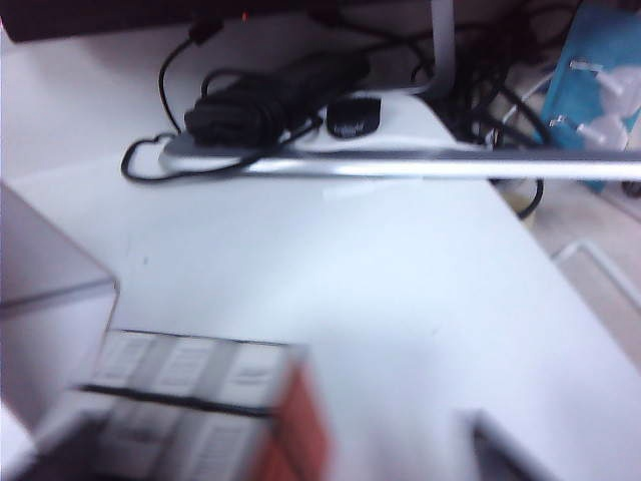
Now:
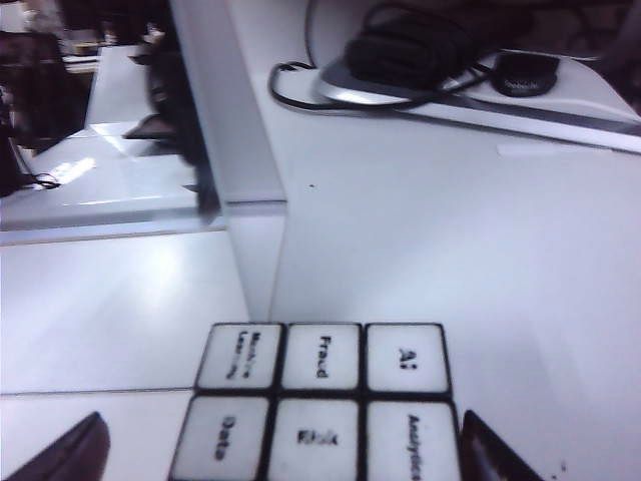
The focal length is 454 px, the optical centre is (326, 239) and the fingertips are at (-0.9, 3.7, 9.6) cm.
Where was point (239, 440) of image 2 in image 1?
out of view
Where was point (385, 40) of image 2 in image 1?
[215, 108]
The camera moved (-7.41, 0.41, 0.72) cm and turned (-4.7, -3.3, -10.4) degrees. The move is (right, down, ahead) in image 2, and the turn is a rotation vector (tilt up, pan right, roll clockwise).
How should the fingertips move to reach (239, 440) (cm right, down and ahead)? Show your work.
Match in image 1: out of view, so can't triangulate
Depth ≈ 9.0 cm
Right of the camera = (x - centre x) · depth / focal length = (239 - 326) · 9.0 / 454 = -1.7 cm
Down from the camera = (y - centre y) · depth / focal length = (440 - 239) · 9.0 / 454 = 4.0 cm
From the fingertips = (right, down, depth) - fingertips = (-1.7, 4.0, 9.0) - (-0.9, 3.7, 9.6) = (-0.8, 0.3, -0.6) cm
Between the fingers? yes
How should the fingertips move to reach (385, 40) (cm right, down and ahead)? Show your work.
Match in image 1: (215, 108)
Lens distortion: small
With the camera's turn undone = (215, 108) rotated by (4.7, 3.3, 10.4) degrees = (269, 52)
Shift in x = 269 - 385 = -116 px
Pixels from centre = 269 - 326 = -57 px
Depth = (focal length · move right - pixels from centre · move ahead) / shift = (454 · (-7.41) - (-57) · 0.72) / (-116) = (-3364.14 - (-41.04)) / (-116) = -3323.1 / (-116) = 28.6 cm
Right of the camera = (x - centre x) · depth / focal length = (385 - 326) · 28.6 / 454 = 3.7 cm
Down from the camera = (y - centre y) · depth / focal length = (40 - 239) · 28.6 / 454 = -12.5 cm
From the fingertips = (right, down, depth) - fingertips = (3.7, -12.5, 28.6) - (-0.9, 3.7, 9.6) = (4.6, -16.2, 19.0) cm
Between the fingers? no
